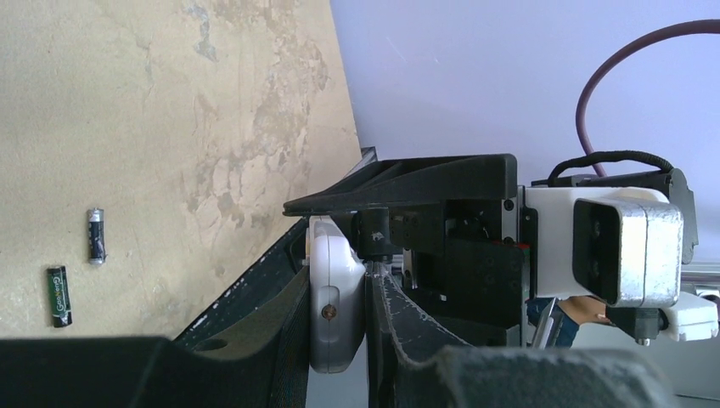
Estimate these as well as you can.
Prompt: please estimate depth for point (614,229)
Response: Around 149 millimeters

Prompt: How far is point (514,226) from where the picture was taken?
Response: Around 196 millimeters

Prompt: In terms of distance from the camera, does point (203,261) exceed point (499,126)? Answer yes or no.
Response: No

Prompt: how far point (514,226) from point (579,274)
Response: Around 39 millimeters

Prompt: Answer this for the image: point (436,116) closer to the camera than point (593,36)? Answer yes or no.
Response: No

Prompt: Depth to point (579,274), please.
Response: Around 178 millimeters

